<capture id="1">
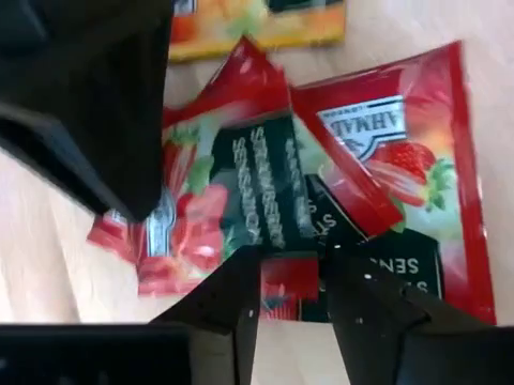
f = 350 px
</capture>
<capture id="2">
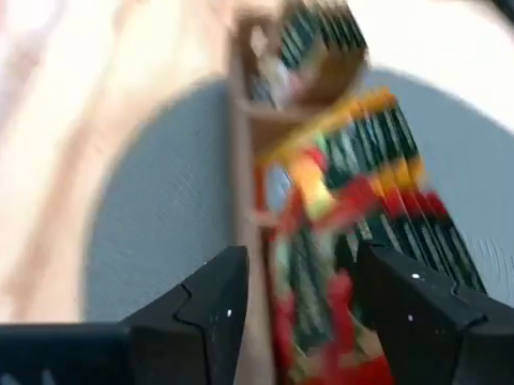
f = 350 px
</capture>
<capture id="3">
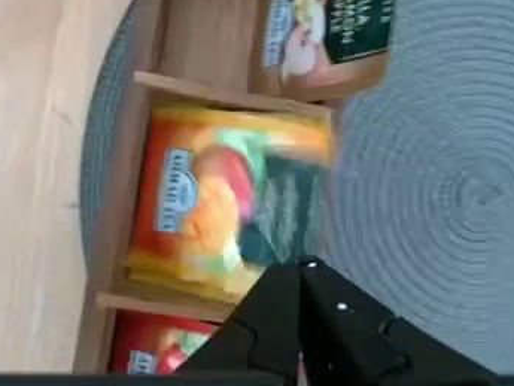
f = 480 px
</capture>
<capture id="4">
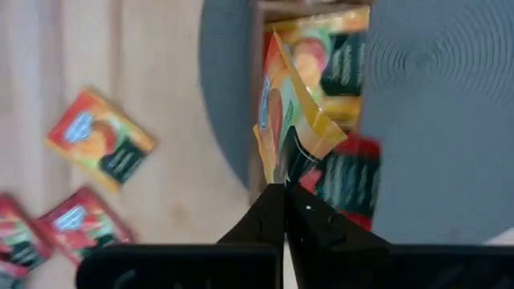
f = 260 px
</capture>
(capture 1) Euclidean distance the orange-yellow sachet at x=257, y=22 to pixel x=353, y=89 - 0.04m
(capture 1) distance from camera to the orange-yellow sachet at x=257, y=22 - 0.12m
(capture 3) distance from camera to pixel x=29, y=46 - 0.21m
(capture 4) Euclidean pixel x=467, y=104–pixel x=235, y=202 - 0.23m
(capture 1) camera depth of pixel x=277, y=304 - 0.11m
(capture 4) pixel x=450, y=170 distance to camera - 0.24m
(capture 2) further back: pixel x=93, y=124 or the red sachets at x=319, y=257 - Pixel x=93, y=124
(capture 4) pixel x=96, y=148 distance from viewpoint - 0.23m
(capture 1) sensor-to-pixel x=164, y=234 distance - 0.13m
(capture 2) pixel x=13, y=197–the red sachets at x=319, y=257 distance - 0.18m
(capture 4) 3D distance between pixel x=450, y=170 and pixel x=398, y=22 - 0.14m
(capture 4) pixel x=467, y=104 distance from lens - 0.23m
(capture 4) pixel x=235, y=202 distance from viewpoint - 0.24m
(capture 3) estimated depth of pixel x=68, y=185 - 0.21m
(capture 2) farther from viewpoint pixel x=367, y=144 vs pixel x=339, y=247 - Pixel x=367, y=144
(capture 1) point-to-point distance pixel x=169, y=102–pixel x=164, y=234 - 0.05m
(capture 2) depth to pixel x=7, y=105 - 0.24m
